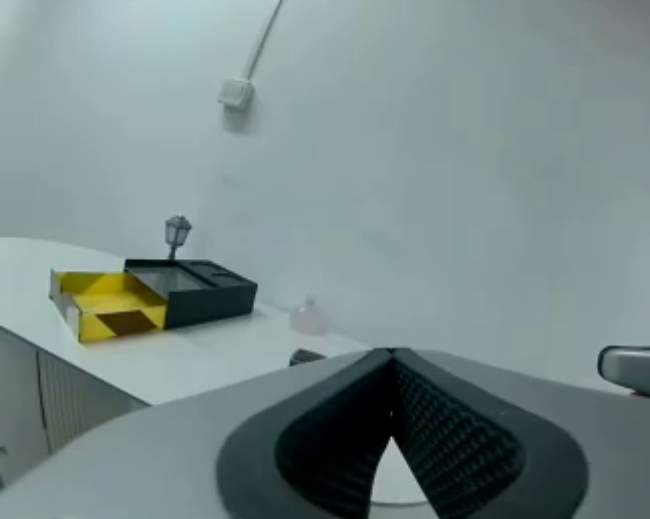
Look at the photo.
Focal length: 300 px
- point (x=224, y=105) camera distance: 883 millimetres.
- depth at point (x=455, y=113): 729 millimetres.
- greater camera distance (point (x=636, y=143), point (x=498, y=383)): Point (x=636, y=143).
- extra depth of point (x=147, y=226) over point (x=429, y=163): 217 millimetres.
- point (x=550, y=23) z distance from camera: 613 millimetres.
